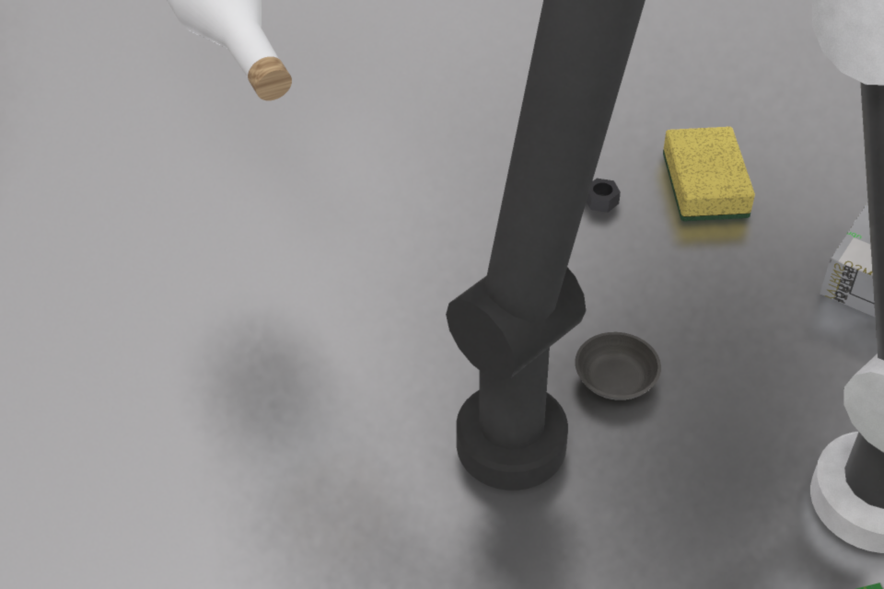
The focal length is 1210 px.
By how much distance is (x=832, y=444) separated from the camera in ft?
3.327

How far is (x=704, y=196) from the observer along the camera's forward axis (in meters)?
1.228

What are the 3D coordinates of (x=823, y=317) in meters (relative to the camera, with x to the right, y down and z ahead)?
(0.366, 0.023, 1.156)

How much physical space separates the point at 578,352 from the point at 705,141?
0.323m

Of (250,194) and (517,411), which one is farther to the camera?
(250,194)

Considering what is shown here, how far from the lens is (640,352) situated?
111.5 centimetres

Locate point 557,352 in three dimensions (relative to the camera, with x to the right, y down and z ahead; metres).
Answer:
(0.109, 0.055, 1.133)

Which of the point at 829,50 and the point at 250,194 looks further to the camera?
the point at 250,194

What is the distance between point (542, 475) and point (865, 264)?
37.9 centimetres

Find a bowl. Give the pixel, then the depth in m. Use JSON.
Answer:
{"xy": [618, 365], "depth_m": 1.116}

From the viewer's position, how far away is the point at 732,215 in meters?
1.248

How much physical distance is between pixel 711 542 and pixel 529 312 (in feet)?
0.886

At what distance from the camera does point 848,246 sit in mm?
1151

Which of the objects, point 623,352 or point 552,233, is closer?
point 552,233

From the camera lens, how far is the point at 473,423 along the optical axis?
3.398 ft

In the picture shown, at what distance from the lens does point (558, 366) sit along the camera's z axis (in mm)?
1122

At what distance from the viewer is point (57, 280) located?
1.212 m

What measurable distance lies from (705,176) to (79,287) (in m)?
0.648
